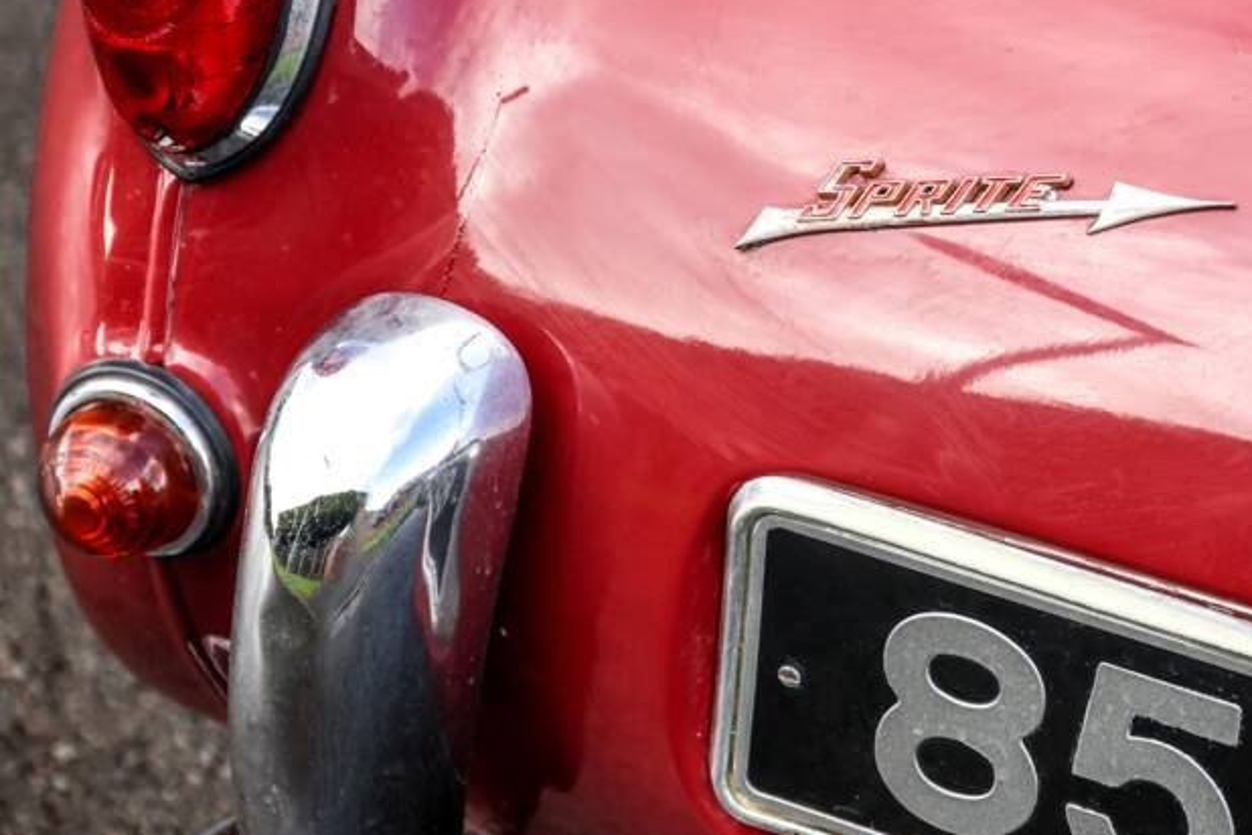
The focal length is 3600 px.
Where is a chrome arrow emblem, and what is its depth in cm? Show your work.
Position in the image: (955, 205)
Opposite edges: (756, 213), (1230, 201)
Size in pixels = sqrt((1230 - 756)^2 + (213 - 201)^2) = 474 px
Real size: about 17.0 cm
Distance = focal length * real size / size in pixels = 3600 * 17.0 / 474 = 129.1 cm
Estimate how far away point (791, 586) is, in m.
1.310
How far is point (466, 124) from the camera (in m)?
1.367
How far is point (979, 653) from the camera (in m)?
1.283
